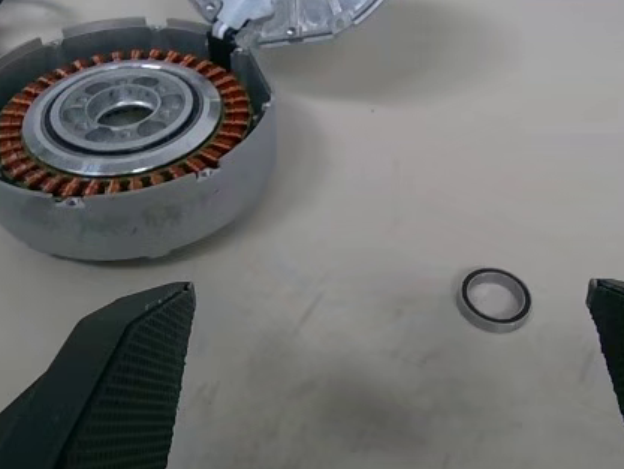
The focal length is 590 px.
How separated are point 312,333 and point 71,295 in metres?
0.067

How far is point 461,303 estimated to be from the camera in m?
0.157

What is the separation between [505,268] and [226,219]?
0.260ft

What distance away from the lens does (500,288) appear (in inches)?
6.30

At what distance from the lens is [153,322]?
8.4 cm

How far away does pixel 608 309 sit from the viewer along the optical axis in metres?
0.096

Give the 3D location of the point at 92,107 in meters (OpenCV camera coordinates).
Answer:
(-0.068, -0.039, 0.185)

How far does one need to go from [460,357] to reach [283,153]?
9.1 cm

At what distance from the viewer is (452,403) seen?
0.139 m

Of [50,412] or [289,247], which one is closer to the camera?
[50,412]

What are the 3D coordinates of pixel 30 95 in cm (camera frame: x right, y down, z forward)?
(-9.0, -4.5, 19.2)

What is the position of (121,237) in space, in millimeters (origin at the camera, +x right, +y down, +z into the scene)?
(-51, 1, 159)

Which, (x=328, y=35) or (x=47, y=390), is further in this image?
(x=328, y=35)

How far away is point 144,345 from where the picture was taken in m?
0.080

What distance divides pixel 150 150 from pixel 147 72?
0.131ft

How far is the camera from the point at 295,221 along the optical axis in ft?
0.584

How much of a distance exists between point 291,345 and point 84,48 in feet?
0.430

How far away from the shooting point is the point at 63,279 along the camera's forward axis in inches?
6.58

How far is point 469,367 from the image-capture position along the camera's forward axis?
0.145 m

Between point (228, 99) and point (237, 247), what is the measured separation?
5.2cm

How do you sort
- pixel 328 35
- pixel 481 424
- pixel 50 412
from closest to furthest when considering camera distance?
pixel 50 412
pixel 481 424
pixel 328 35

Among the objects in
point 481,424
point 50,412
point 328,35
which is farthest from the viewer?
point 328,35

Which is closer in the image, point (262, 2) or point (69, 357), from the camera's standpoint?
point (69, 357)
